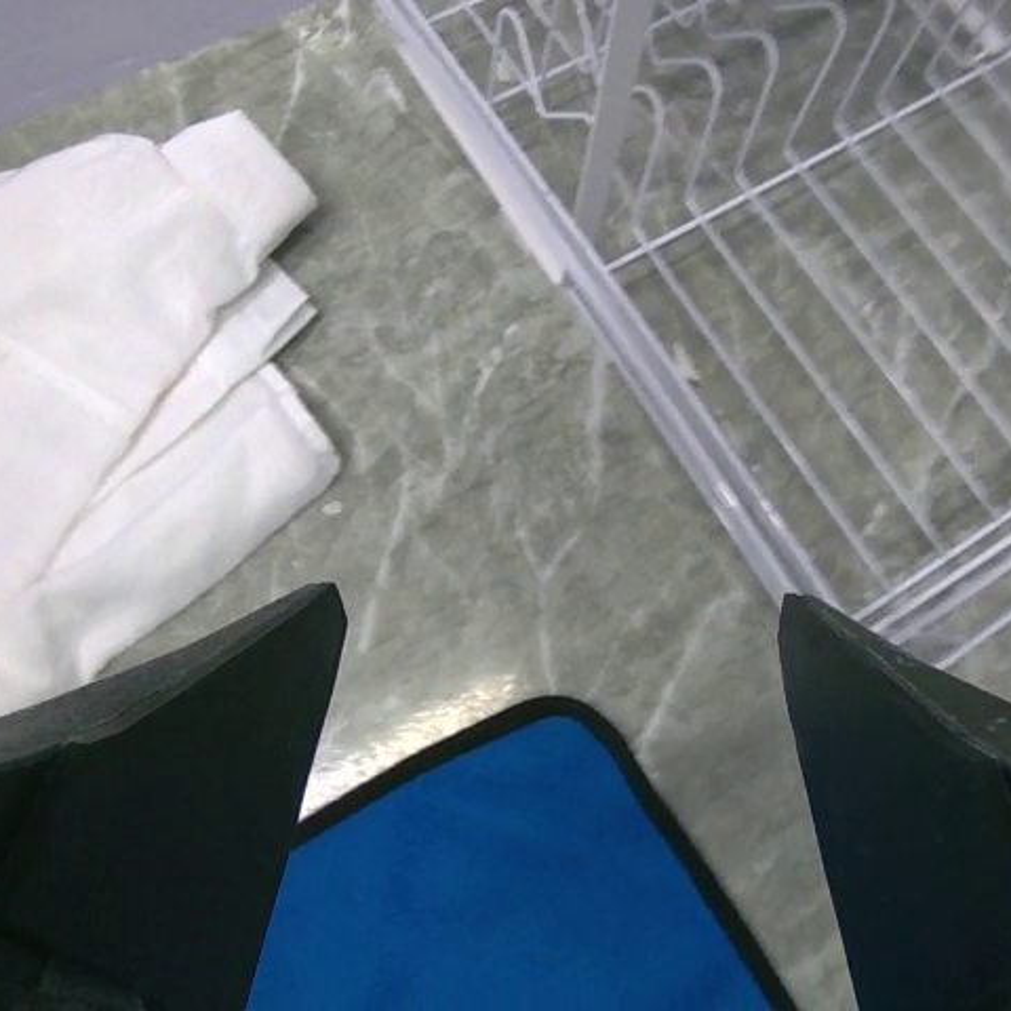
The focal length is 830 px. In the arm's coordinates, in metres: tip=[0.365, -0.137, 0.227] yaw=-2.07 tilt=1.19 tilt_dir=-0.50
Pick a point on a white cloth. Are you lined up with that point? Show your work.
White cloth: at (104, 310)
Going straight down, the gripper lands at: (575, 704)
Offset right in the image ≈ -0.213 m
Offset up in the image ≈ 0.165 m
Image right, in the arm's axes = (cos(yaw), sin(yaw)) = (cos(-2.07), sin(-2.07)) = (-0.479, -0.878)
Image up, in the arm's axes = (-sin(yaw), cos(yaw)) = (0.878, -0.479)
Move = offset right × image right + offset up × image up = -0.213 × (-0.479, -0.878) + 0.165 × (0.878, -0.479) = (0.247, 0.108) m
New position = tip + move = (0.365, -0.137) + (0.247, 0.108) = (0.612, -0.029) m
Distance to move = √(0.247² + 0.108²) = 0.270 m
Lined up (within 0.02 m)? 0.270 ≥ 0.02, so no
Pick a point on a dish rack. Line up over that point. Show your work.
Dish rack: at (915, 262)
Going straight down, the gripper lands at: (575, 704)
Offset right in the image ≈ 0.168 m
Offset up in the image ≈ 0.220 m
Image right, in the arm's axes = (cos(yaw), sin(yaw)) = (cos(-2.07), sin(-2.07)) = (-0.479, -0.878)
Image up, in the arm's axes = (-sin(yaw), cos(yaw)) = (0.878, -0.479)
Move = offset right × image right + offset up × image up = 0.168 × (-0.479, -0.878) + 0.220 × (0.878, -0.479) = (0.113, -0.253) m
New position = tip + move = (0.365, -0.137) + (0.113, -0.253) = (0.478, -0.390) m
Distance to move = √(0.113² + (-0.253)²) = 0.277 m
Already lined up (within 0.02 m)? 0.277 ≥ 0.02, so no
